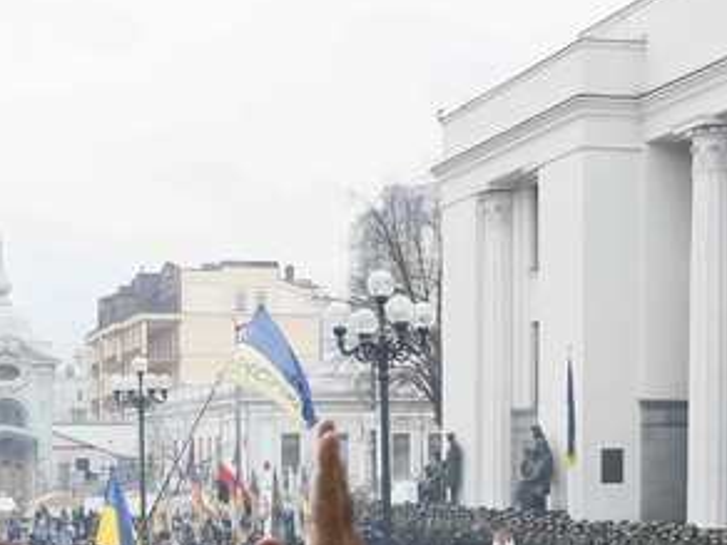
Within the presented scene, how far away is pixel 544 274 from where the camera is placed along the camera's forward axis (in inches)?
1623

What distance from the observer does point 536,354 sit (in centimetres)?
4361

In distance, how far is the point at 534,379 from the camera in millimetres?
43533

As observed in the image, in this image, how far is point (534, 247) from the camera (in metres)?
44.0

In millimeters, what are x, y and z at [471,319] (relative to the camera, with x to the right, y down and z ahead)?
(3034, 1385, 45389)

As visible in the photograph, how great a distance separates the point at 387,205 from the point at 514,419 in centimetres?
2042

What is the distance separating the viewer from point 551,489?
129ft

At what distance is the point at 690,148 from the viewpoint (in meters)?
38.4

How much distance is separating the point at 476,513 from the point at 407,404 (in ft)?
96.2

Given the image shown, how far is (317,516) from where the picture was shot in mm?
1663

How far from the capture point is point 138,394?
31578mm

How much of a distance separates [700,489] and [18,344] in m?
48.7

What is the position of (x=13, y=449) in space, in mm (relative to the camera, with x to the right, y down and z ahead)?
(-17686, 8969, 76504)

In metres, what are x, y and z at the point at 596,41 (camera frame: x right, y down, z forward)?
(5.51, -5.57, 39.03)

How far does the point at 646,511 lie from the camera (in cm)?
3851

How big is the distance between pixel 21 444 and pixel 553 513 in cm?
4806
